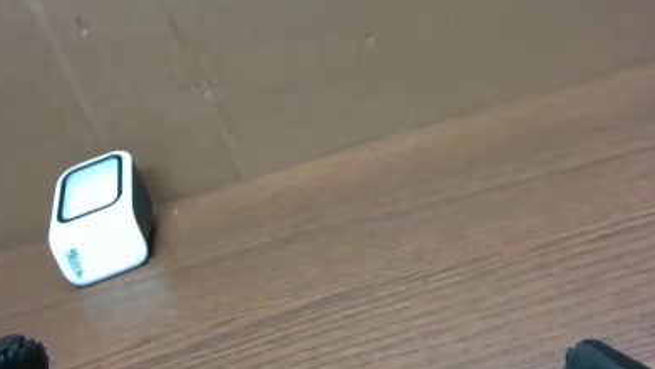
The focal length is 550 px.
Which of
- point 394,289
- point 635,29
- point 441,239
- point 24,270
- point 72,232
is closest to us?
point 394,289

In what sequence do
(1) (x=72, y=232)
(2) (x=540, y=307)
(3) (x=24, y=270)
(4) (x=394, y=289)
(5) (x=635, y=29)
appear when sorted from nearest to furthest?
(2) (x=540, y=307), (4) (x=394, y=289), (1) (x=72, y=232), (5) (x=635, y=29), (3) (x=24, y=270)

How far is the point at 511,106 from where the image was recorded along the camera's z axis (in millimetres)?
600

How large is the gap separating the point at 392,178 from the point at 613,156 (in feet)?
0.64

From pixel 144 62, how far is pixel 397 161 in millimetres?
302

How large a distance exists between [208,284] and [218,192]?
190 millimetres

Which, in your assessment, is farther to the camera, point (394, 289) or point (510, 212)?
point (510, 212)

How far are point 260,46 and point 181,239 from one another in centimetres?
22.4

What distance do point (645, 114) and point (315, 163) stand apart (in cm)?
33.1

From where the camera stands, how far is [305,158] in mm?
649

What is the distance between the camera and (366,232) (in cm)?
47.3

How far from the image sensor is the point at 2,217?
2.299ft

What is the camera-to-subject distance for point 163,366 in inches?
15.82

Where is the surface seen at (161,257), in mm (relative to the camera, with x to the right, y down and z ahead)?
(-169, 74, 549)

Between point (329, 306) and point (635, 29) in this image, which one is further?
point (635, 29)

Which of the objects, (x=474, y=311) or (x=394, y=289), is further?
(x=394, y=289)

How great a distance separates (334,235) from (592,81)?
33.7 cm

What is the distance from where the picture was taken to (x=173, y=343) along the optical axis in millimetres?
422

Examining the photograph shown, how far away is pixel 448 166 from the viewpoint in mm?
529

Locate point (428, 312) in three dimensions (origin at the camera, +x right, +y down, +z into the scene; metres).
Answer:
(0.066, 0.085, 0.367)

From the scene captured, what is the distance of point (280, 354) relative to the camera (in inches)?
14.75

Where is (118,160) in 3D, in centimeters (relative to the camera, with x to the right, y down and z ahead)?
(-23.0, -2.7, 58.8)

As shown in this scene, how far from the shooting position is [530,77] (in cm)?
59.9
